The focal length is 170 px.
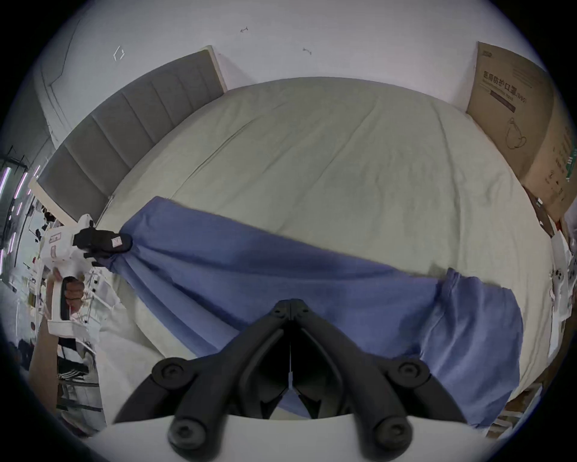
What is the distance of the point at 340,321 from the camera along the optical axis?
0.462 feet

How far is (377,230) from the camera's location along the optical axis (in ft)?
0.611

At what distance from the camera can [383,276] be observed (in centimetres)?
15.5

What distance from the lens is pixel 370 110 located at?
1.172 feet

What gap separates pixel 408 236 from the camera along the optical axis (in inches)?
6.85

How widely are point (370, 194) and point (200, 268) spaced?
0.241 m

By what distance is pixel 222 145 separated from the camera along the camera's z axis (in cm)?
35.8

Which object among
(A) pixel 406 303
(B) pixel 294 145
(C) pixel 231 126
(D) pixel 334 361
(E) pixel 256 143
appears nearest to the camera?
(D) pixel 334 361

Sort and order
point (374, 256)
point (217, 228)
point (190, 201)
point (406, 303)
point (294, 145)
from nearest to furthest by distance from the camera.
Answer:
point (406, 303)
point (374, 256)
point (217, 228)
point (190, 201)
point (294, 145)

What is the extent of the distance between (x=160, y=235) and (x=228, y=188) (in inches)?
5.68

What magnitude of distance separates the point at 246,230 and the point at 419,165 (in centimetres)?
30.8

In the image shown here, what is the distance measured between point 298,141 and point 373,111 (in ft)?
0.867

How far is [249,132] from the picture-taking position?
1.198 feet

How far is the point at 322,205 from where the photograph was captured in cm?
21.7

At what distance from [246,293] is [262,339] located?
0.361ft

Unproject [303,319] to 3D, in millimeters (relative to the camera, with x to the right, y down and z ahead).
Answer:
(7, 44, 77)

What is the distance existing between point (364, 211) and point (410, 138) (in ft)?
0.825

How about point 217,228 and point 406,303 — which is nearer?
point 406,303

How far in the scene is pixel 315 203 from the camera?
22.0cm

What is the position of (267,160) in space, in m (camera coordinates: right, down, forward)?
(-0.037, -0.126, 0.287)

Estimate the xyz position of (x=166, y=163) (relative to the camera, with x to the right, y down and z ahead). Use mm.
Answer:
(-354, -198, 391)

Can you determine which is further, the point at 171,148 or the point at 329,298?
the point at 171,148

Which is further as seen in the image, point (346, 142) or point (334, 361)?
point (346, 142)
